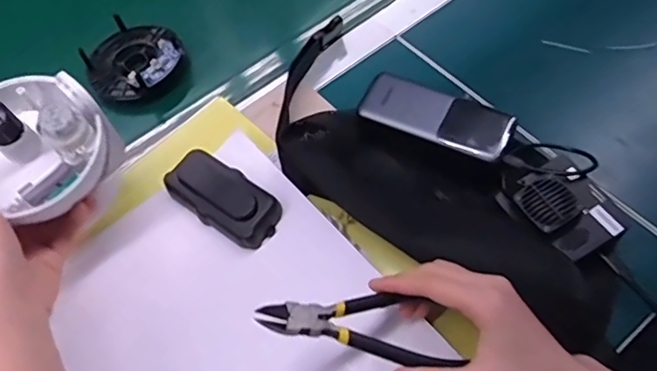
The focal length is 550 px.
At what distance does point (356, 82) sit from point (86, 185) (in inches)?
10.93

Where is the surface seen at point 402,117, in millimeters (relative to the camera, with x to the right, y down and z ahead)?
(62, -57, 466)

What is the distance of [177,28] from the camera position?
981mm

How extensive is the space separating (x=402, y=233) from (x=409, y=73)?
0.197 meters

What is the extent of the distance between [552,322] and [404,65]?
291mm

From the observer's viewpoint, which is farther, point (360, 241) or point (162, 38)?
point (162, 38)

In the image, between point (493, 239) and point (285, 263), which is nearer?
point (493, 239)

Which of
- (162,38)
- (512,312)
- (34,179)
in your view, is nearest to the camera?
(512,312)

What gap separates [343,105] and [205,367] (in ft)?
0.902

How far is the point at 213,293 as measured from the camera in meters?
0.467

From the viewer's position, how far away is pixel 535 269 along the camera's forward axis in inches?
15.58

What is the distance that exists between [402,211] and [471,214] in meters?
0.056

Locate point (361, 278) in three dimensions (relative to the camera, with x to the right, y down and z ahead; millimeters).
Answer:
(26, 75, 442)

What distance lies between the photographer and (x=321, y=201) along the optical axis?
485mm

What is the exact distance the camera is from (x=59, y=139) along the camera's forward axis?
15.63 inches

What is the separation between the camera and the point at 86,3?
34.73 inches

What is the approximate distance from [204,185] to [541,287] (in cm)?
28.0

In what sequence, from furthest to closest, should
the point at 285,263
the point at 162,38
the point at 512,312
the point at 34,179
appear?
the point at 162,38, the point at 285,263, the point at 34,179, the point at 512,312

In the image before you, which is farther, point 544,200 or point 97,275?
point 97,275

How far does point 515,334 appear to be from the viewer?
1.163ft

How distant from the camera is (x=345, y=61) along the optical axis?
1.973ft

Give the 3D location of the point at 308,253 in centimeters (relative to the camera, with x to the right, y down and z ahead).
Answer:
(-1.6, 5.7, 46.1)

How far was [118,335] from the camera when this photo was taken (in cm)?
44.8
